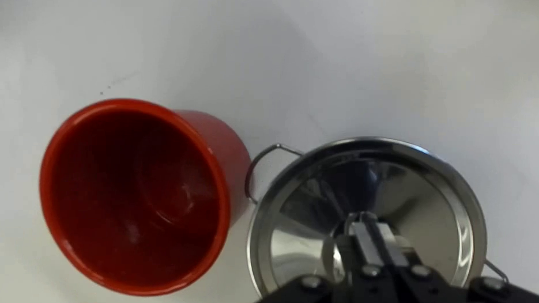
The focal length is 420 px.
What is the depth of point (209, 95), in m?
0.254
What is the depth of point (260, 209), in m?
0.181
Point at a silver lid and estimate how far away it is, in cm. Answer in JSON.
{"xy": [415, 197], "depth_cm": 17.8}
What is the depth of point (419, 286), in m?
0.122
